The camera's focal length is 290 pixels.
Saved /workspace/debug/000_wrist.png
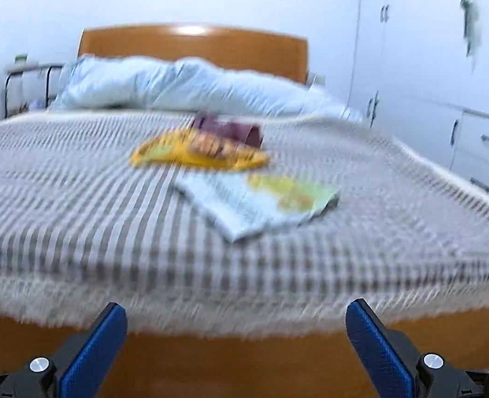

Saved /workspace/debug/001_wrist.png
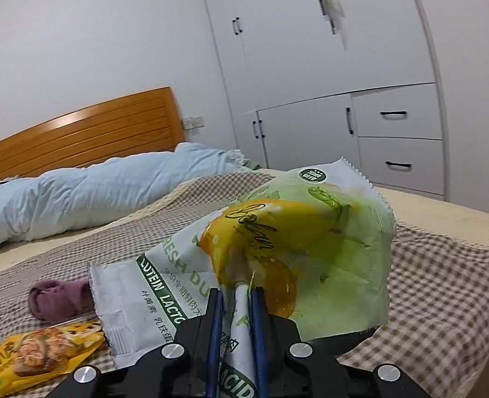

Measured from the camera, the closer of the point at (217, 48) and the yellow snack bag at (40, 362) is the yellow snack bag at (40, 362).
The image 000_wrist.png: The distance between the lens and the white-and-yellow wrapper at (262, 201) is 10 inches.
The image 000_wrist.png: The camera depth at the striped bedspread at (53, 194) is 9 inches.
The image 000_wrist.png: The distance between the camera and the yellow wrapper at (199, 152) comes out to 14 inches.
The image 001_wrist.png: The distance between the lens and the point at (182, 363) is 3 inches.
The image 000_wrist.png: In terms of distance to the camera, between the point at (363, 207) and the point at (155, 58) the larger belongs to the point at (155, 58).
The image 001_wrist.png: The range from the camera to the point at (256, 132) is 77 inches.
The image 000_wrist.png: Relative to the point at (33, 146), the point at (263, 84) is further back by 23 inches.
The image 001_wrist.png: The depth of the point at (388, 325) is 9 inches.
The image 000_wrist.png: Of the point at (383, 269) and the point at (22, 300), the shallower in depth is the point at (22, 300).
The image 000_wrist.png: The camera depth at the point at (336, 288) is 7 inches.
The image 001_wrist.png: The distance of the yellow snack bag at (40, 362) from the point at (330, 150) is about 54 inches.
